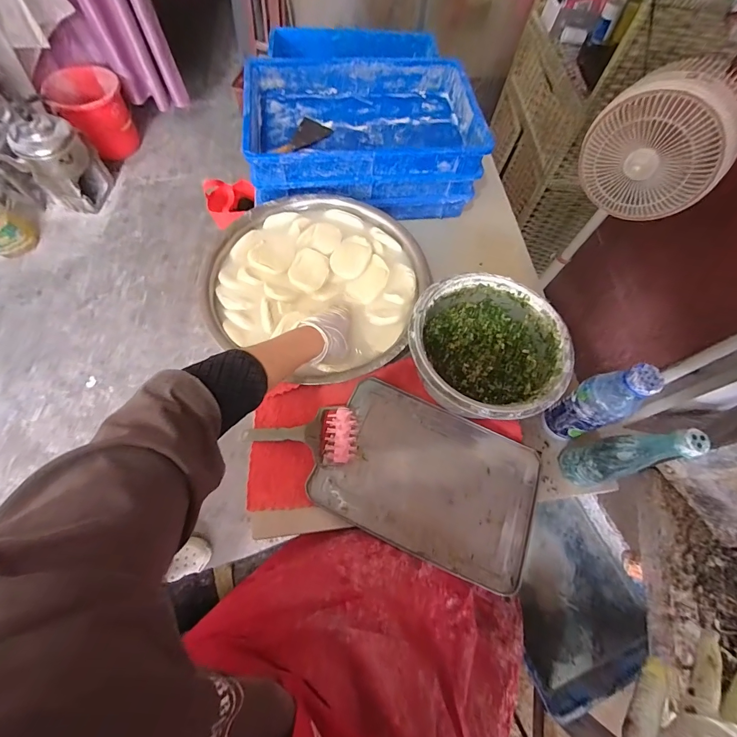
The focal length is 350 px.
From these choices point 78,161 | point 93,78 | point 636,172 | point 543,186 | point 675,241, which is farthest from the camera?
point 93,78

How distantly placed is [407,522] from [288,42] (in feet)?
4.05

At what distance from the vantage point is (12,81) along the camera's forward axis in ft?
4.61

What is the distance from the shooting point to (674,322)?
96.4 centimetres

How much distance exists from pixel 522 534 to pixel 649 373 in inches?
11.34

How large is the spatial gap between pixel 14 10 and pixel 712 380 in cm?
260.1

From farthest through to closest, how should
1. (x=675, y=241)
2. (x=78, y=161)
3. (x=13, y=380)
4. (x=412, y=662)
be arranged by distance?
(x=78, y=161) > (x=13, y=380) > (x=675, y=241) > (x=412, y=662)

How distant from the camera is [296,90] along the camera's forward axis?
0.79 metres

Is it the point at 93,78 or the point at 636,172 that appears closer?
the point at 636,172

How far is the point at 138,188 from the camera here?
1748 millimetres

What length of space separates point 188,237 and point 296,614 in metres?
1.74

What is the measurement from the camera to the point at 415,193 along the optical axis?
0.74 m

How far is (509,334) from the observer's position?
62.8cm

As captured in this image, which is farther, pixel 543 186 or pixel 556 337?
pixel 543 186

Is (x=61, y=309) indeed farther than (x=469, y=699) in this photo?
Yes

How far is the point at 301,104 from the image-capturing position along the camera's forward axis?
0.79m

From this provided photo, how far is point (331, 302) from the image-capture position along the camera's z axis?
0.60 metres

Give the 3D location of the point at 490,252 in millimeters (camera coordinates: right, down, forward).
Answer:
(304, -289, 875)

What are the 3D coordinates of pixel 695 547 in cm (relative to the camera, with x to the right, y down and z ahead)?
(43.7, 23.9, 46.9)

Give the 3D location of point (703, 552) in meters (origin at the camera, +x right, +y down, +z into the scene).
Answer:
(0.444, 0.244, 0.466)

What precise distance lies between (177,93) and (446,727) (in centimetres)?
255.2

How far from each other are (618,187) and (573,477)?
0.63 metres

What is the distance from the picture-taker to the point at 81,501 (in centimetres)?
21.4
